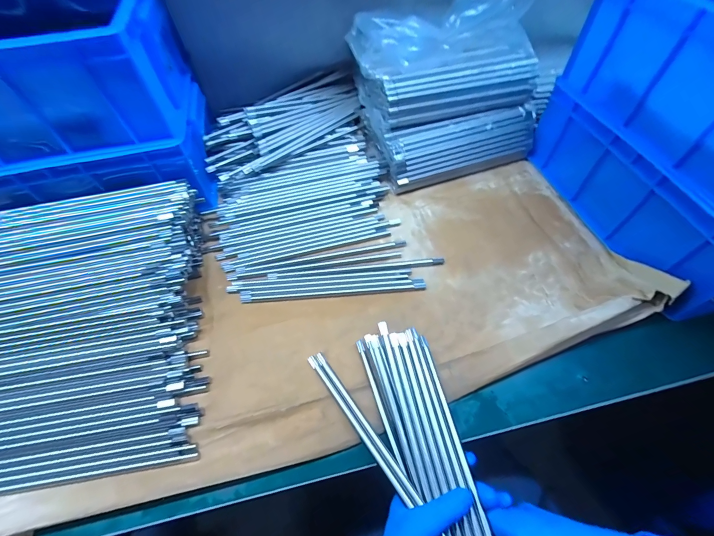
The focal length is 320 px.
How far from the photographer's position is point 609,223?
0.446 metres

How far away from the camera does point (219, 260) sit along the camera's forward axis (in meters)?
0.453

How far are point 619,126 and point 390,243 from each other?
0.994 ft

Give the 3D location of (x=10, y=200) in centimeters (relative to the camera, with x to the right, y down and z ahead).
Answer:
(-47.2, -9.2, 43.9)

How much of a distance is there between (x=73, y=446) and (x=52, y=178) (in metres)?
0.324

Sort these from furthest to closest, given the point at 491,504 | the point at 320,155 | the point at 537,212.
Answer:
1. the point at 320,155
2. the point at 537,212
3. the point at 491,504

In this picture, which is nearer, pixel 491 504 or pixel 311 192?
pixel 491 504

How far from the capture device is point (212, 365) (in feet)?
1.209

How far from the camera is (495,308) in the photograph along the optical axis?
1.290 ft

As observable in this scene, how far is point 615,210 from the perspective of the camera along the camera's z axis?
427 millimetres

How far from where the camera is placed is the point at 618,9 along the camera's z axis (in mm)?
364

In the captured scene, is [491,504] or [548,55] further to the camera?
[548,55]

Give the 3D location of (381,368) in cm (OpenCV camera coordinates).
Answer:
(2.6, 10.7, 34.3)

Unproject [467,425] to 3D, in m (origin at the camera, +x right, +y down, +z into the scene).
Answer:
(0.113, 0.161, 0.329)

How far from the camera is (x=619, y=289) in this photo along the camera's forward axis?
15.04 inches

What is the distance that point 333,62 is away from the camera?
0.626 m

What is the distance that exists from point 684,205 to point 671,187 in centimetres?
2.2

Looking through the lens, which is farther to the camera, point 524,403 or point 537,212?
point 537,212

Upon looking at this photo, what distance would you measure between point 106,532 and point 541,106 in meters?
0.737

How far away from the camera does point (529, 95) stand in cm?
50.4

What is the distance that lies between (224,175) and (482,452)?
555mm

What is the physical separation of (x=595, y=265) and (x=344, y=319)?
0.339 m

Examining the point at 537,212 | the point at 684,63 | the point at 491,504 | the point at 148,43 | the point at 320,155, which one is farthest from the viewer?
the point at 320,155
